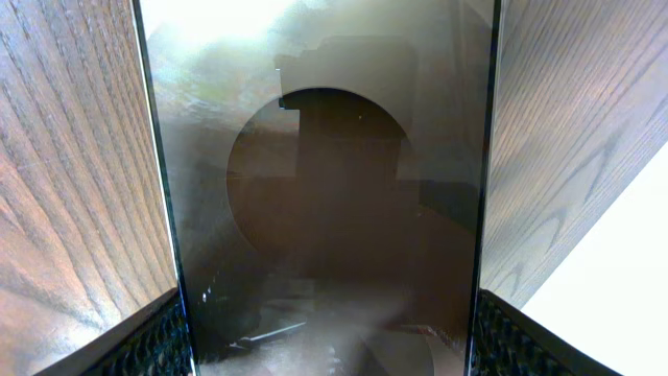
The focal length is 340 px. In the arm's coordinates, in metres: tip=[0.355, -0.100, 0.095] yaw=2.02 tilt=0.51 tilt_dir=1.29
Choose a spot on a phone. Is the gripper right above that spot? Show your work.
Phone: pixel (320, 97)
Spot straight below the gripper: (333, 308)
Gap right in the picture ≈ 0.008 m, after correcting for the viewing angle (in raw pixels, the point is left of the landing spot)
Gap up in the picture ≈ 0.048 m
Picture right, in the arm's axes = (cos(yaw), sin(yaw)) = (cos(2.02), sin(2.02)) = (-0.434, 0.901)
Picture up, in the arm's axes = (-sin(yaw), cos(yaw)) = (-0.901, -0.434)
Move = gap right × picture right + gap up × picture up = 0.008 × (-0.434, 0.901) + 0.048 × (-0.901, -0.434) = (-0.047, -0.014) m
New position = tip + move = (0.355, -0.100) + (-0.047, -0.014) = (0.308, -0.114) m
Distance to move = √((-0.047)² + (-0.014)²) = 0.049 m
Lined up (within 0.02 m)? 0.049 ≥ 0.02, so no
